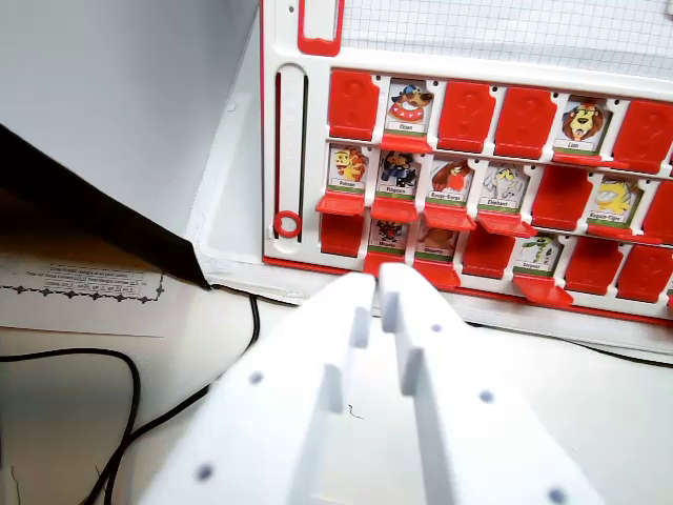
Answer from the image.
Does the camera see pixel (582, 64) from a shorter distance than pixel (570, 263)? Answer yes or no.
yes
Is pixel (591, 40) more than 40 centimeters from where the picture was taken? Answer yes or no.
no
how far away is the red-and-white plastic flap game board at (276, 158) from the camera in this shot
approximately 23.4 centimeters
